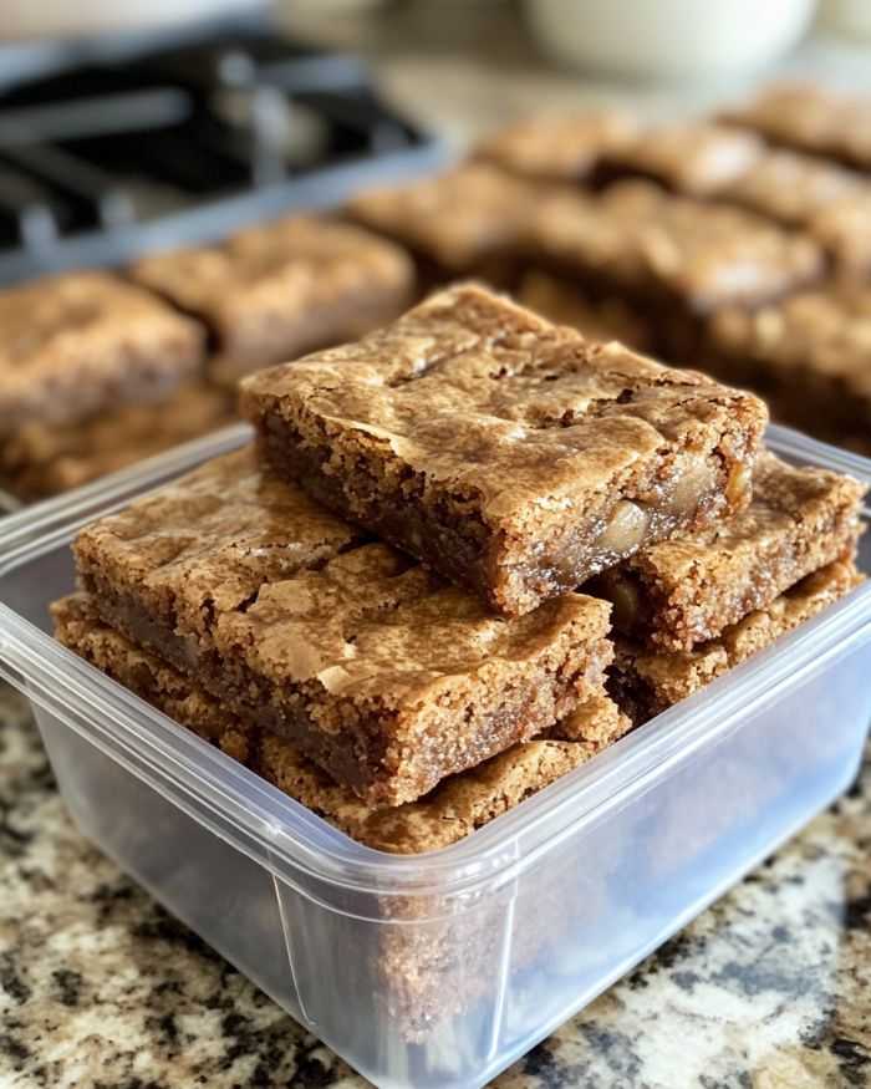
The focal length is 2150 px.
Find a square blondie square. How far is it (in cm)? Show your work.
Pixel: (311, 783)
Edges: (57, 634), (540, 788)
Span in the image = sqrt((540 - 57)^2 + (788 - 634)^2) = 507 px
Physical span ≈ 8.8 cm
Depth = focal length * physical span / span in the image = 2150 * 8.8 / 507 = 37.3 cm
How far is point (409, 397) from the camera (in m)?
0.395
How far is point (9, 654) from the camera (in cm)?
39.9
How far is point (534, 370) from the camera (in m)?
0.410
